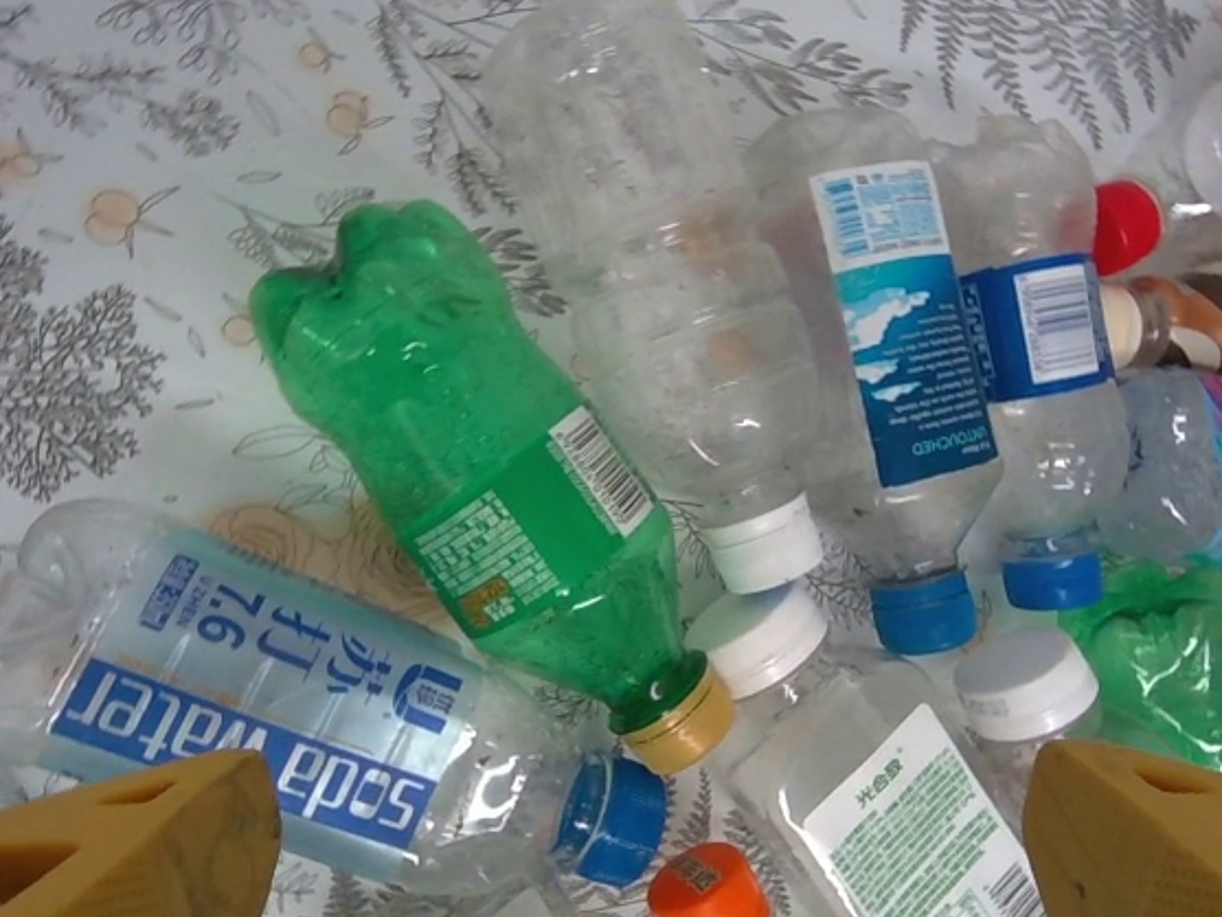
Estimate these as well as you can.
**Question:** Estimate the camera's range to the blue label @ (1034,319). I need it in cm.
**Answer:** 26.1 cm

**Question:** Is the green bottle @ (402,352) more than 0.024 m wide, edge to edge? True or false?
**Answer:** true

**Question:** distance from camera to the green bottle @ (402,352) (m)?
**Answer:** 0.198 m

